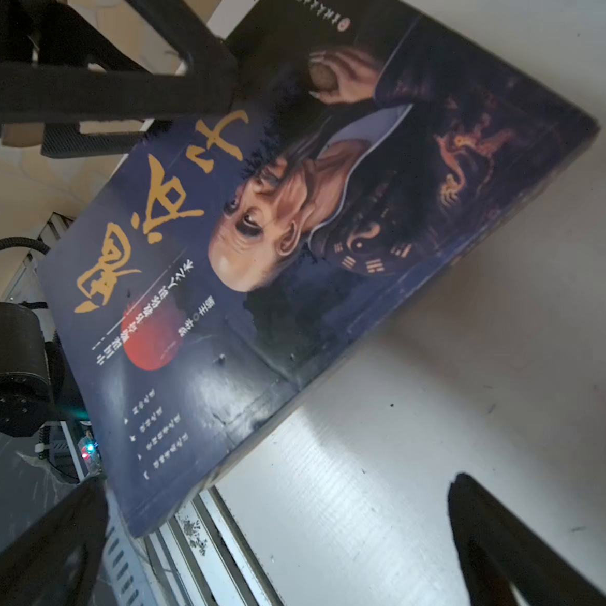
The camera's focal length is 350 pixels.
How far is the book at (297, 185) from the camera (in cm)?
12.8
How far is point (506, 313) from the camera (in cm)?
21.1
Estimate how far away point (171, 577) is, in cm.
27.7
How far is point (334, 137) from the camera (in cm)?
12.3
